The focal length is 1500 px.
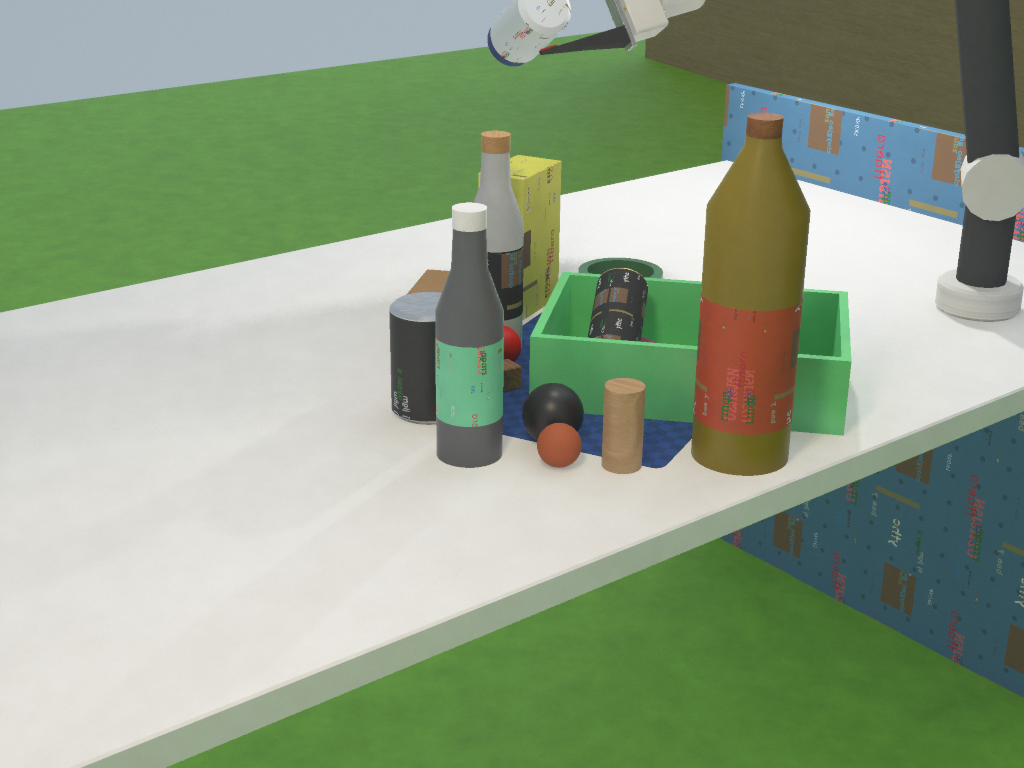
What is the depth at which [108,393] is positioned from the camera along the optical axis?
148.5cm

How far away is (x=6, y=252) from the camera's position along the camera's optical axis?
158.55 inches

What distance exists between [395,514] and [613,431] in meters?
0.207

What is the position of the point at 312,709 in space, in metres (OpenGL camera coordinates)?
(-0.281, -0.458, -2.117)

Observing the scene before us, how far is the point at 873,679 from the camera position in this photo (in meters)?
2.201

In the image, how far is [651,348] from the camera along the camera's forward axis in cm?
141.3

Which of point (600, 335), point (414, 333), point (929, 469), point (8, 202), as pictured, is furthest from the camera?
point (8, 202)

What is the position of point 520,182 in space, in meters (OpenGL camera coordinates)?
(0.009, 0.218, -1.625)

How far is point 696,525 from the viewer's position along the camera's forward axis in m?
1.257

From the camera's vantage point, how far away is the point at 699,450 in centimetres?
134.7

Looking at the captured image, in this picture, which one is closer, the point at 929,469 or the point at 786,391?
the point at 786,391

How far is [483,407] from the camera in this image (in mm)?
1319

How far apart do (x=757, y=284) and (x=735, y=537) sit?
1.359 meters

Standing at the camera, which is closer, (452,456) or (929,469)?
(452,456)

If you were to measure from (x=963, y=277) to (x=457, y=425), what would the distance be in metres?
0.703

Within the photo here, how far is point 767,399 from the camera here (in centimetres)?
130.4

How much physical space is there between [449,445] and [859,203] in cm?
103.3

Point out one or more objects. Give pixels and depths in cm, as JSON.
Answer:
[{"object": "bottle", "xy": [750, 308], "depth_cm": 127.0}]
